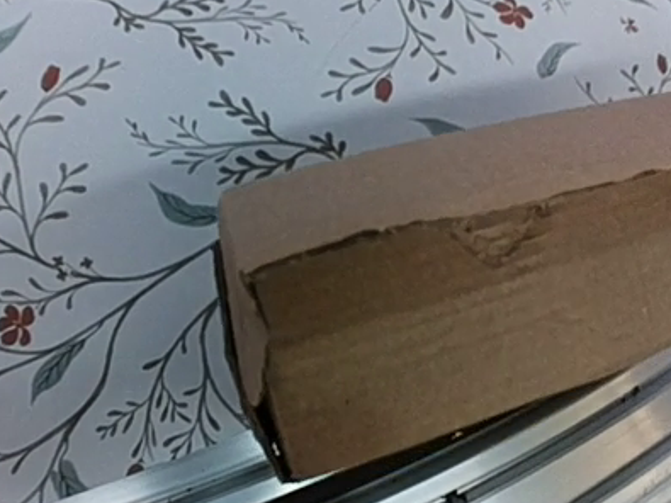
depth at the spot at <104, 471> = 18.6 cm
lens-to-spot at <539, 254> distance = 12.2 cm
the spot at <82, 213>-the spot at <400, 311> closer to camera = the spot at <400, 311>
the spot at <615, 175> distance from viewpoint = 11.2 cm
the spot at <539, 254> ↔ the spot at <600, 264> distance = 1.7 cm
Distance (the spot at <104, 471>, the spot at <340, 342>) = 12.6 cm
